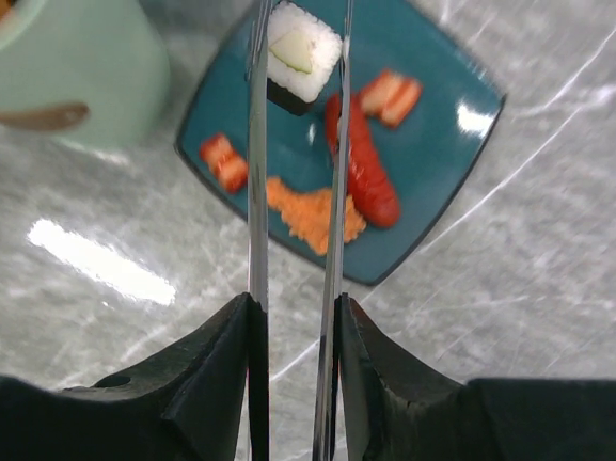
Prompt: distance camera the teal plate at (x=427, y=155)
Report lengths in millimeters. Reply in plain English.
Response: Depth: 296 mm.

Prompt: Which way should the end effector shift to line up with the teal plate, left or right? Reply in plain English.
Response: The answer is right.

Prompt: Please estimate how far the green cup lies ahead of the gripper tips along its pointing axis. Report lengths in millimeters. Reply in plain English.
Response: Something like 88 mm.

Prompt: Measured only along the gripper's pointing direction, how far away from the fingertips is the food at (x=223, y=160) in millimeters? Reply in plain English.
Response: Looks like 131 mm.

Prompt: State the lateral offset of the food at (x=223, y=160) with respect to the gripper tips. Report lengths in millimeters. Reply in plain English.
Response: For the food at (x=223, y=160): 49 mm left.

Prompt: In which direction and by how much should the end effector translate sideways to align with the green cup in millimeters? Reply in plain English.
Response: Should be 94 mm left.

